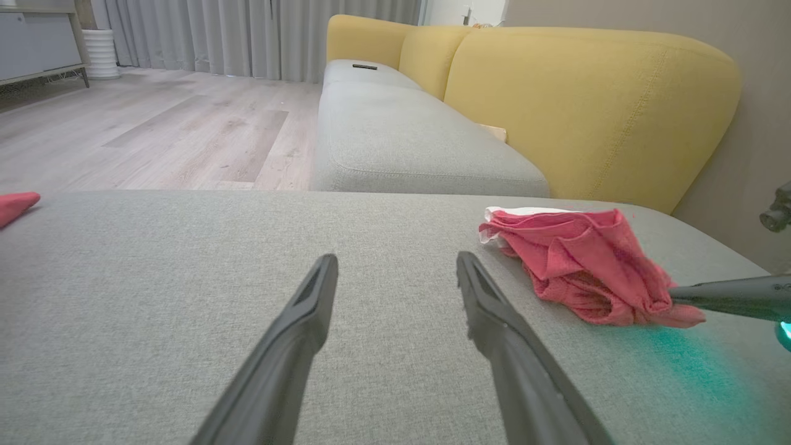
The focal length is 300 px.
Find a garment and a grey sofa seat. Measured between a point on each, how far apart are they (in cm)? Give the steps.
Garment: at (591, 271), depth ≈ 25.9 cm
Grey sofa seat: at (152, 275), depth ≈ 24.6 cm
Offset across the image ≈ 37.3 cm
Depth offset = 25.9 - 24.6 = 1.3 cm
Distance = √(offset across the image² + depth offset²) = √(37.3² + 1.3²) = 37.3 cm
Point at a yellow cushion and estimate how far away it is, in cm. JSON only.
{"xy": [432, 42], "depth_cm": 176.2}
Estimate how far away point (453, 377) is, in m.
0.209
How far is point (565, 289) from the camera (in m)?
0.271
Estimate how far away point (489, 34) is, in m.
1.245
